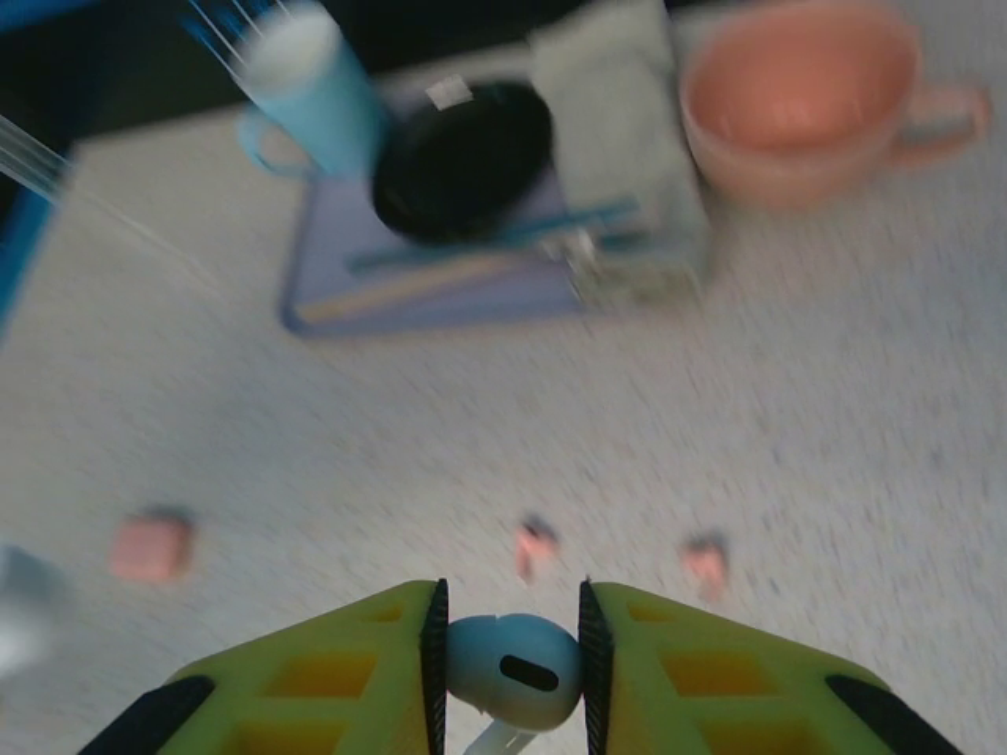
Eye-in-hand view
<question>in camera coordinates (x right, y up, z backward), what is the position of the mug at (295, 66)? use metres.</question>
<answer>(-0.161, 0.242, -0.467)</answer>
